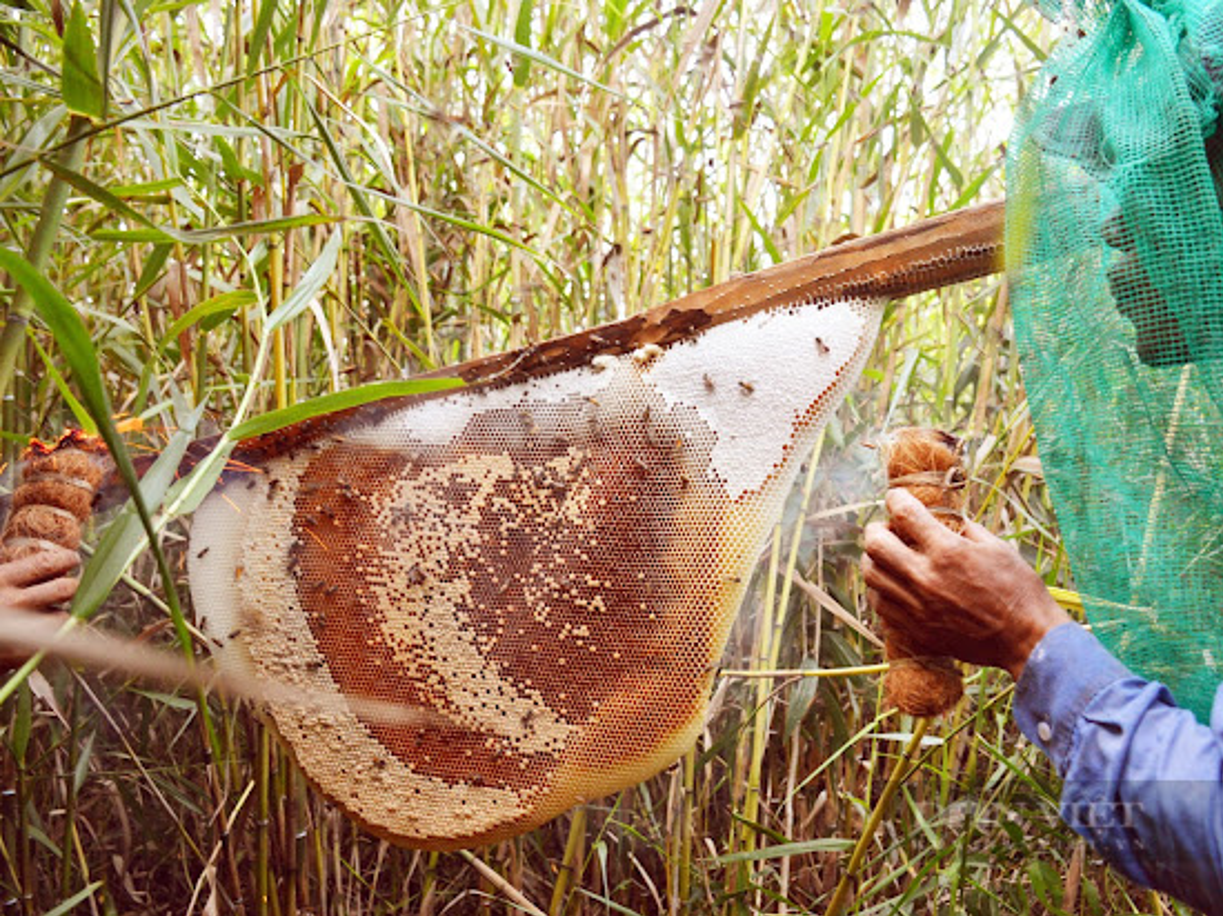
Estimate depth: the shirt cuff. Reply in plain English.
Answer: Looks like 91.7 cm.
